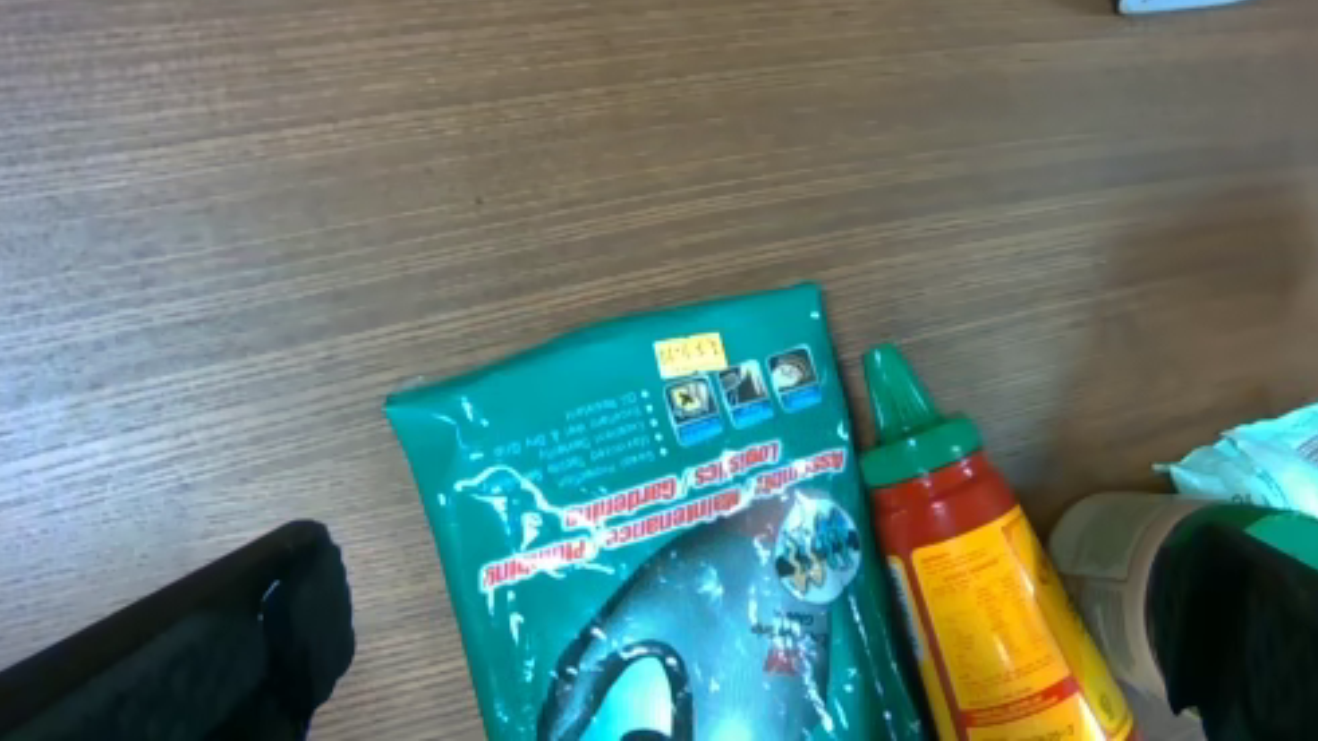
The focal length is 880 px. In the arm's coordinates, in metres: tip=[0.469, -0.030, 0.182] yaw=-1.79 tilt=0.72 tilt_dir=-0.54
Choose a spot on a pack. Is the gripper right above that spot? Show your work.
Pack: pixel (634, 463)
Spot straight below the gripper: (603, 493)
Offset right in the picture ≈ 0.009 m
Offset up in the picture ≈ 0.008 m
Picture right, in the arm's axes = (cos(yaw), sin(yaw)) = (cos(-1.79), sin(-1.79)) = (-0.217, -0.976)
Picture up, in the arm's axes = (-sin(yaw), cos(yaw)) = (0.976, -0.217)
Move = offset right · picture right + offset up · picture up = 0.009 · (-0.217, -0.976) + 0.008 · (0.976, -0.217) = (0.006, -0.011) m
Target = tip + move = (0.469, -0.030) + (0.006, -0.011) = (0.475, -0.041) m
Distance to move = √(0.006² + (-0.011)²) = 0.013 m
Lined up (within 0.02 m)? 0.013 < 0.02, so yes
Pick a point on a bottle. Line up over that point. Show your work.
Bottle: pixel (1010, 661)
Spot straight below the gripper: (603, 493)
Offset right in the picture ≈ 0.118 m
Offset up in the picture ≈ -0.047 m
Picture right, in the arm's axes = (cos(yaw), sin(yaw)) = (cos(-1.79), sin(-1.79)) = (-0.217, -0.976)
Picture up, in the arm's axes = (-sin(yaw), cos(yaw)) = (0.976, -0.217)
Move = offset right · picture right + offset up · picture up = 0.118 · (-0.217, -0.976) + (-0.047) · (0.976, -0.217) = (-0.071, -0.105) m
Target = tip + move = (0.469, -0.030) + (-0.071, -0.105) = (0.398, -0.135) m
Distance to move = √((-0.071)² + (-0.105)²) = 0.127 m
Lined up to begin with (within 0.02 m)? 0.127 ≥ 0.02, so no
